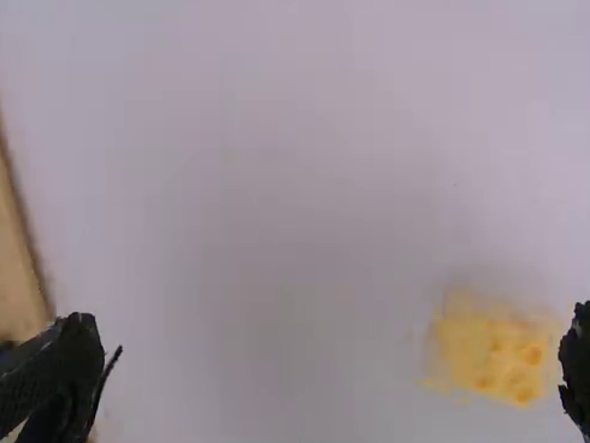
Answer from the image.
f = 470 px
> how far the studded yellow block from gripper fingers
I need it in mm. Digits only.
132
